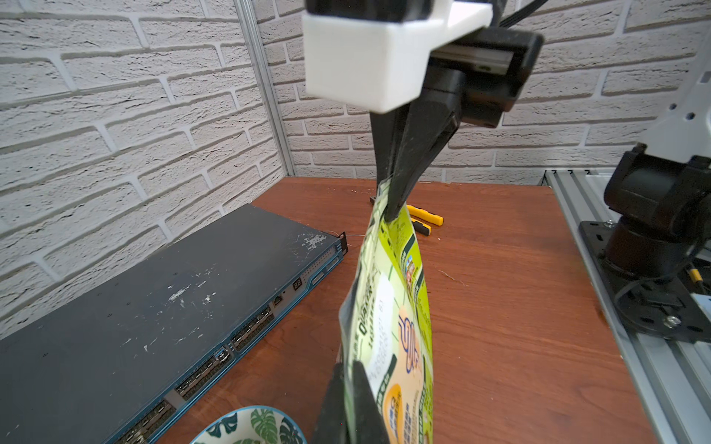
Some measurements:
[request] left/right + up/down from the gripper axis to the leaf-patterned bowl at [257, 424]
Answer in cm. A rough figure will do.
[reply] 8 cm to the left, then 15 cm down
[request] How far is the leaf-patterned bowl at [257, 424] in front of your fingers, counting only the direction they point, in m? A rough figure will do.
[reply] About 0.06 m
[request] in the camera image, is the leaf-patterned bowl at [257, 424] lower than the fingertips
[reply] Yes
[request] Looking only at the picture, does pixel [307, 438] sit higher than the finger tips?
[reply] No
